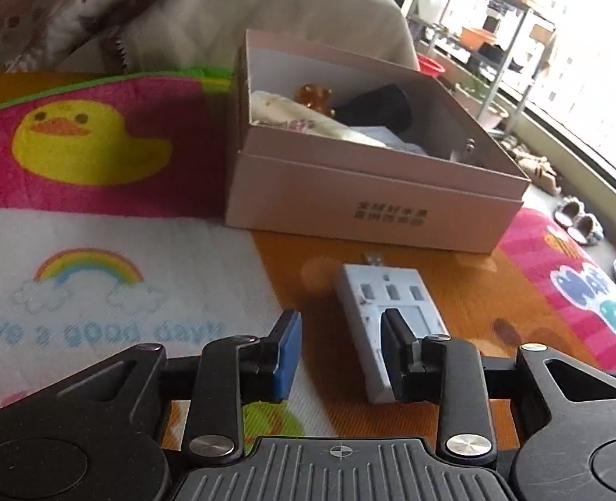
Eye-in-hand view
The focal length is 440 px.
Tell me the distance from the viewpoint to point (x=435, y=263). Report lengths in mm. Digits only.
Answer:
283
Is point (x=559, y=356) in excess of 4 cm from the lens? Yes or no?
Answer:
Yes.
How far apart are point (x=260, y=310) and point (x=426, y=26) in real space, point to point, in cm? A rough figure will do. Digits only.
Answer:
265
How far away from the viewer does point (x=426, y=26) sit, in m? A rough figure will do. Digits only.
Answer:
2.35
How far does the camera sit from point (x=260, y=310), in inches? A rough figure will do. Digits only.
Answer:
9
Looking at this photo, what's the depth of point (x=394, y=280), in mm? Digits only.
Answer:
232
